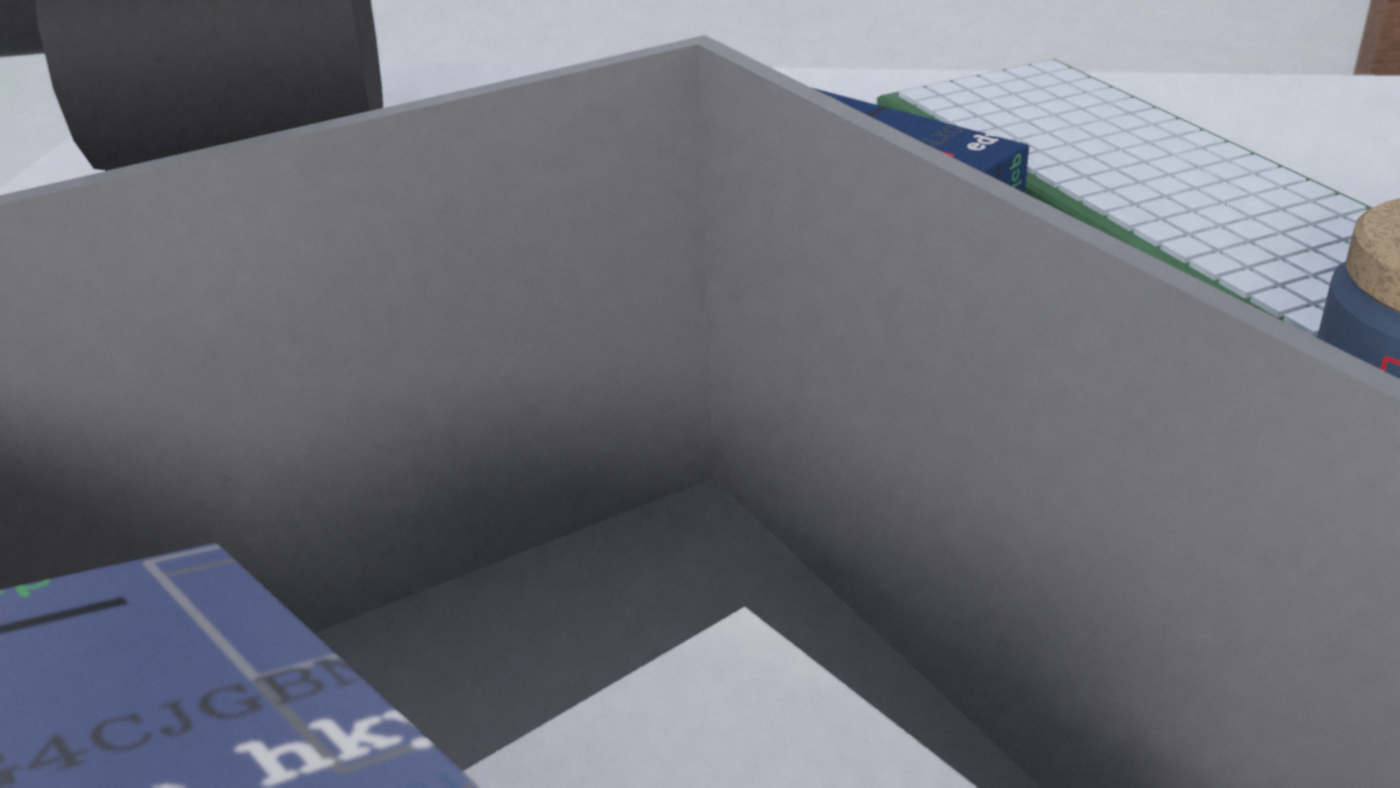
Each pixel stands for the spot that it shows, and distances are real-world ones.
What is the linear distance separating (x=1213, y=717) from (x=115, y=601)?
0.773 feet

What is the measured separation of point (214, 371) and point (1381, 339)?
1.091 feet

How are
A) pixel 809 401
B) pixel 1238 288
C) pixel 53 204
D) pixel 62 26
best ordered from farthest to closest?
pixel 1238 288 → pixel 62 26 → pixel 809 401 → pixel 53 204

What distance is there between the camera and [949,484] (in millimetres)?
378

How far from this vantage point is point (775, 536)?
48.2 centimetres

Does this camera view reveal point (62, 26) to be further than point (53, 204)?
Yes

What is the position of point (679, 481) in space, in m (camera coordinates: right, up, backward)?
(-0.008, -0.032, -0.505)

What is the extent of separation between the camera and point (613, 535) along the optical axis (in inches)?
19.15

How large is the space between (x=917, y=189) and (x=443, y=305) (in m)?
0.153

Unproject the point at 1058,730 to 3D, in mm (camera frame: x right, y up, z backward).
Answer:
(97, -91, -369)

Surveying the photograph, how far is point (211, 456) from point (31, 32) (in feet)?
1.151

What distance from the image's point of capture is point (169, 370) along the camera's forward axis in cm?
38.1

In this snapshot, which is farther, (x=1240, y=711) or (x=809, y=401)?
(x=809, y=401)

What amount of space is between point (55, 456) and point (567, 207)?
16.3 cm

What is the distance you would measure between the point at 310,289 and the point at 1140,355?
230 millimetres

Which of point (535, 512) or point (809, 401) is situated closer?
point (809, 401)

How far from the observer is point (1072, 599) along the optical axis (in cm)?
34.6

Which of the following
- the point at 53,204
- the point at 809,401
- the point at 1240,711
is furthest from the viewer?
the point at 809,401

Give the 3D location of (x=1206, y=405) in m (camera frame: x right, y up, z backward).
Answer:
(0.106, -0.002, -0.286)

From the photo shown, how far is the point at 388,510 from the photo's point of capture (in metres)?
0.442

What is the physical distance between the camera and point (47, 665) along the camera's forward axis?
203 millimetres

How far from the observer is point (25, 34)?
0.642 m

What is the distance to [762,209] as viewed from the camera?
0.420 m
